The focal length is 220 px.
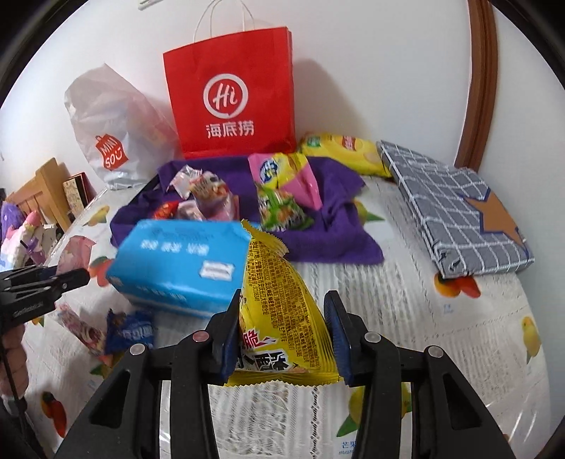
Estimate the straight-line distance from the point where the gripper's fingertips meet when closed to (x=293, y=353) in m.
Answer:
0.044

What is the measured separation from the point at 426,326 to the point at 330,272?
12.1 cm

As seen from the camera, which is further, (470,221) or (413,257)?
(470,221)

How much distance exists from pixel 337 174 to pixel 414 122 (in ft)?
0.958

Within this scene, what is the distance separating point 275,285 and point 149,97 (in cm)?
58.9

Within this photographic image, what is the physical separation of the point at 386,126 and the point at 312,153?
216mm

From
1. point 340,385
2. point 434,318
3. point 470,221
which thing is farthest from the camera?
point 470,221

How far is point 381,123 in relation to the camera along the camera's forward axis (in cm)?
41.4

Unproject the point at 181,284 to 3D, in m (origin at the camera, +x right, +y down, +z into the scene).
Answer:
(-0.083, 0.035, 0.155)

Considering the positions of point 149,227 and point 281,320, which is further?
point 149,227

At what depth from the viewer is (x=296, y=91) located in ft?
1.274

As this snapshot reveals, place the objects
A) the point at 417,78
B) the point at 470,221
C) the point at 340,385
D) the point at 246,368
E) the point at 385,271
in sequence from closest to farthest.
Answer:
the point at 246,368 < the point at 340,385 < the point at 385,271 < the point at 470,221 < the point at 417,78

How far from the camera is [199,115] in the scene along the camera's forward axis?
326 mm

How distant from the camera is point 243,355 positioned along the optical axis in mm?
88

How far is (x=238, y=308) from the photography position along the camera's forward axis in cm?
9.7

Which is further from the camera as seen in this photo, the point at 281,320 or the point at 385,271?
the point at 385,271

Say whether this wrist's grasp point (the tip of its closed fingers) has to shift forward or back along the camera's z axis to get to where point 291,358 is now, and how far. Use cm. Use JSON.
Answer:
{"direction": "back", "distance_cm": 4.2}

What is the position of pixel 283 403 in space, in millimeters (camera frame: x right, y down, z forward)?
(-3, 128, 136)

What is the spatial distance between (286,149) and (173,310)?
0.314m

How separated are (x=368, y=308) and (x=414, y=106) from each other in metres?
0.469

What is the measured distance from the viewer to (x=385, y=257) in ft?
0.784

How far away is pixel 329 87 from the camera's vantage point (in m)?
0.375

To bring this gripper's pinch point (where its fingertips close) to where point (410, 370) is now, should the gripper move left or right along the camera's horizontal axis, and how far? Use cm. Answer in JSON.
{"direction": "right", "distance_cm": 4.6}

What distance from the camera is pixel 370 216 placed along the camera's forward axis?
29.1 centimetres

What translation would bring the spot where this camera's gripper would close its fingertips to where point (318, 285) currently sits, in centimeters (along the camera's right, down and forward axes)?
(3.1, 1.0, 8.9)

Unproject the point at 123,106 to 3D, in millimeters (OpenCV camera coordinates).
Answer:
(-315, -257, 269)

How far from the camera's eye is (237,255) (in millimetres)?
173
